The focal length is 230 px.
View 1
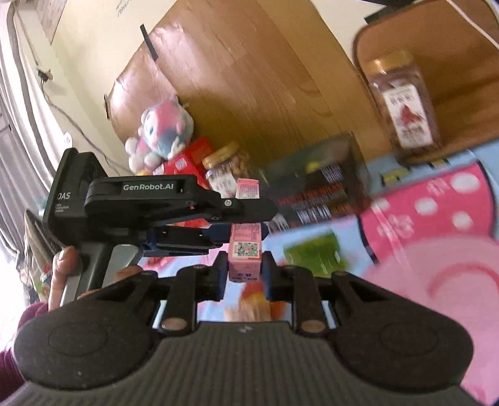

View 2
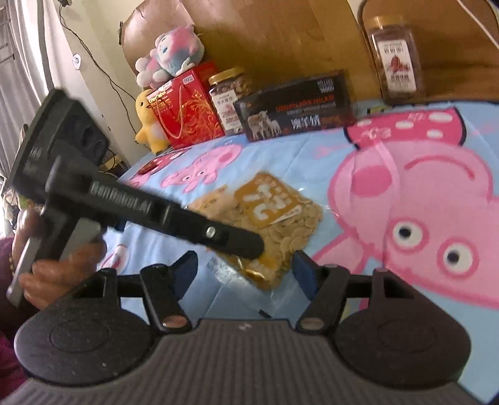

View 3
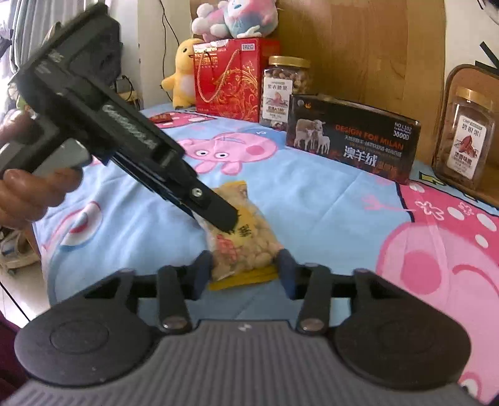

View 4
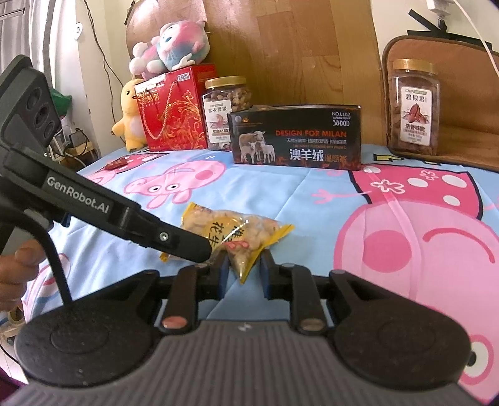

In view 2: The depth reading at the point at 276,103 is 354 mm.
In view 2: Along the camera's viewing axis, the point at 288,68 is 507 mm out.
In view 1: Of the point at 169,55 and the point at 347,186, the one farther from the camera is the point at 169,55.
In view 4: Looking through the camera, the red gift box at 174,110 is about 495 mm away.
